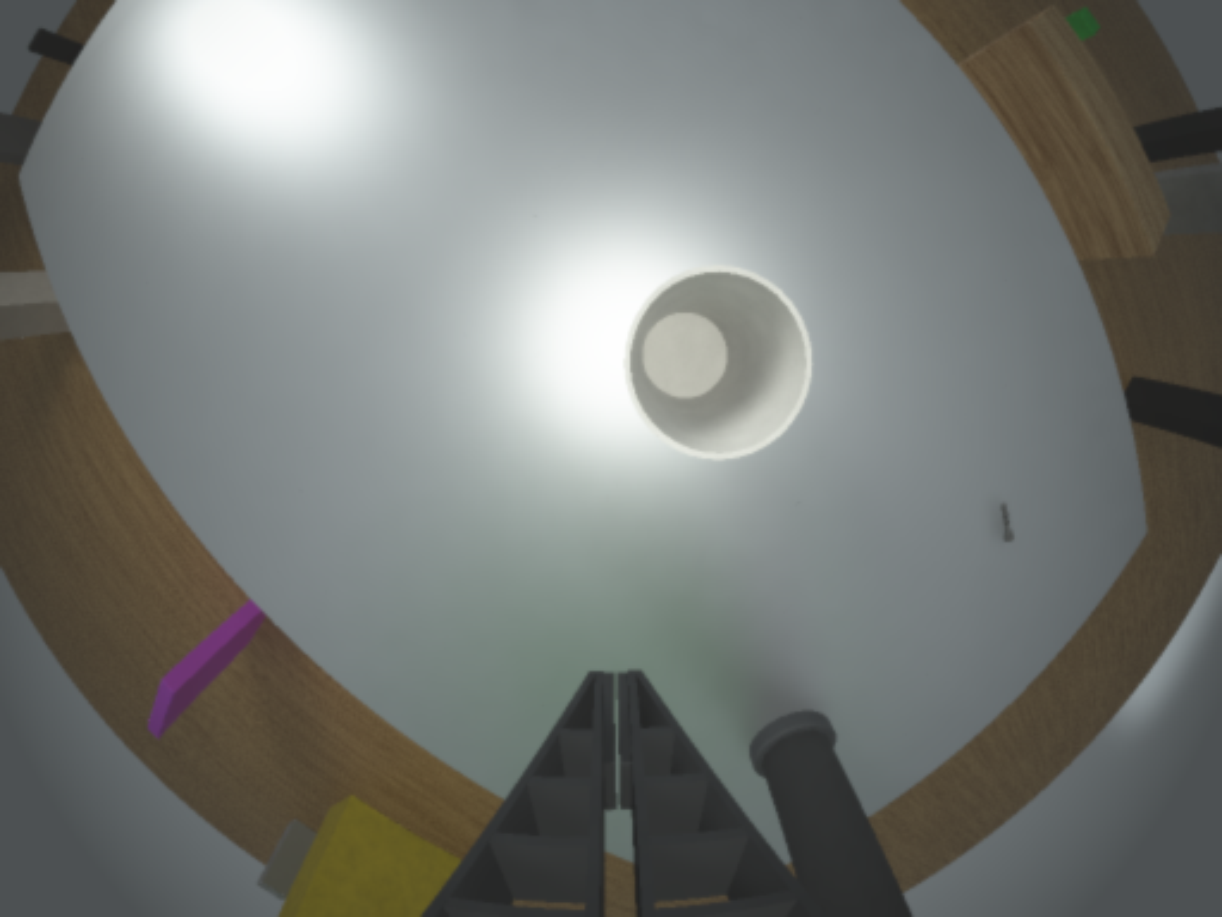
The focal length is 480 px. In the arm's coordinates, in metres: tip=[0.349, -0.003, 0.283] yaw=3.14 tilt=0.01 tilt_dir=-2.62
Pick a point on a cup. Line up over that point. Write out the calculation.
Cup: pixel (717, 361)
Where the gripper would land: (609, 458)
Error right in the image ≈ 0.074 m
Error up in the image ≈ 0.067 m
Image right, in the arm's axes = (cos(yaw), sin(yaw)) = (cos(3.14), sin(3.14)) = (-1.000, 0.002)
Image up, in the arm's axes = (-sin(yaw), cos(yaw)) = (-0.002, -1.000)
Move = error right × image right + error up × image up = 0.074 × (-1.000, 0.002) + 0.067 × (-0.002, -1.000) = (-0.074, -0.067) m
Goal = tip + move = (0.349, -0.003) + (-0.074, -0.067) = (0.275, -0.070) m
Length of the move = √((-0.074)² + (-0.067)²) = 0.100 m
Lined up already (within 0.02 m)? 0.100 ≥ 0.02, so no
